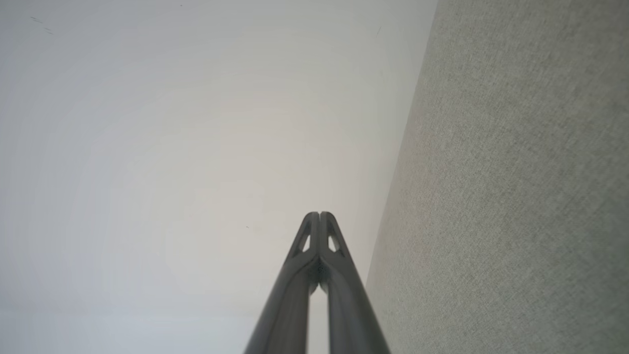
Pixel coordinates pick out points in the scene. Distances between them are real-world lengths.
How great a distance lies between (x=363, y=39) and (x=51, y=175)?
2.615 feet

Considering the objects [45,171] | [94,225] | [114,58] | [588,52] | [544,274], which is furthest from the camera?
[94,225]

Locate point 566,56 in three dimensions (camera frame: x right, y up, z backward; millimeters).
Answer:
(122, 58, -113)

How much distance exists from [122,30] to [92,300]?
92.4 cm

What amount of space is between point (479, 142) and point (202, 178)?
0.617 metres

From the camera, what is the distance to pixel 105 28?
0.444m

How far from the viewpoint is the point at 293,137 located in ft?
1.955

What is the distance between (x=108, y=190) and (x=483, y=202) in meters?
0.831

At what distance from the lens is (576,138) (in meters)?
0.110

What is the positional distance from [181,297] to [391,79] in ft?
3.100

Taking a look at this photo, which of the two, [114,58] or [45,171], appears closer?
[114,58]

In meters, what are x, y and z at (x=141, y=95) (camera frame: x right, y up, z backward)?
(-0.366, 0.172, -0.522)

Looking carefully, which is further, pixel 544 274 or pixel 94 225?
pixel 94 225

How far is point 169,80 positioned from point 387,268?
1.802 feet

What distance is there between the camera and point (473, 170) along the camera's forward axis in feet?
0.601

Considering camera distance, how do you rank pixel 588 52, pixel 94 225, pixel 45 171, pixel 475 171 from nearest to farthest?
pixel 588 52 < pixel 475 171 < pixel 45 171 < pixel 94 225

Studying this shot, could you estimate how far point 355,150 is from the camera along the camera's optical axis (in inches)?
24.41

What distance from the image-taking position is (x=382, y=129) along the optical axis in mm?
585

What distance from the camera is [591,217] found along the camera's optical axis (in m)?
0.104

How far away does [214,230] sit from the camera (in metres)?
0.696

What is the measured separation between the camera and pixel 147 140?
1.911ft

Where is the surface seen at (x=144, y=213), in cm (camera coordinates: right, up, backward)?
(-46.5, -10.2, -68.3)

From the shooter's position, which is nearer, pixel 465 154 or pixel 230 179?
pixel 465 154
